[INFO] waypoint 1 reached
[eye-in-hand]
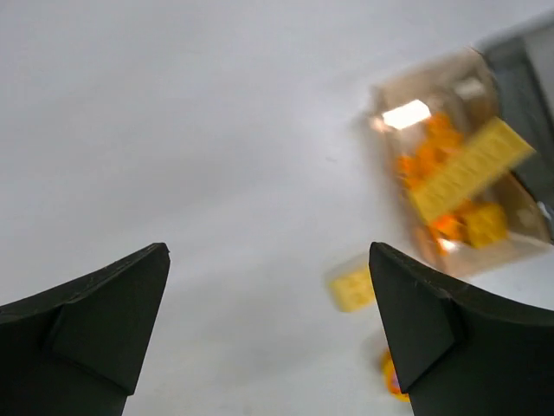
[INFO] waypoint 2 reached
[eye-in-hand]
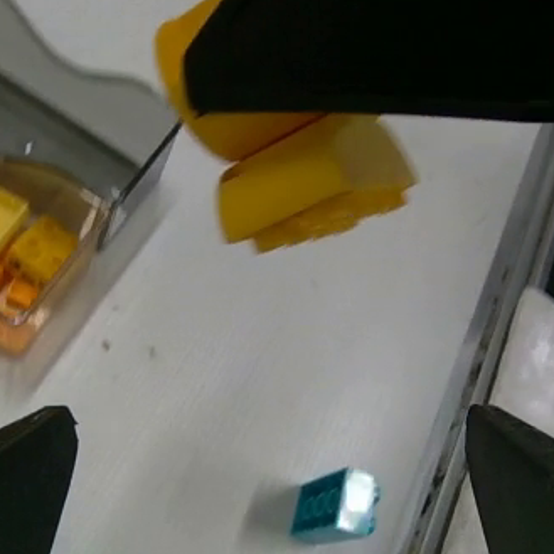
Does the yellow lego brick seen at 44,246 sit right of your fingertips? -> No.
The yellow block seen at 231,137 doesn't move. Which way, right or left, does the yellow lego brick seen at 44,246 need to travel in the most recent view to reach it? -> Right.
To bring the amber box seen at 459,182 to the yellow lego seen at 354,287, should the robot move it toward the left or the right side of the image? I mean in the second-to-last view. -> Left.
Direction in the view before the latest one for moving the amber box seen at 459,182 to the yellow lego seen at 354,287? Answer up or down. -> Down.
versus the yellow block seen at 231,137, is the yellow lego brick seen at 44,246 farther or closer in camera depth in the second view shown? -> Farther.
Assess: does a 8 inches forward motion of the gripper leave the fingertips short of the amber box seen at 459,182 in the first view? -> No.
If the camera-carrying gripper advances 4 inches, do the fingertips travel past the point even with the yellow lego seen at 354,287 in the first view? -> Yes.
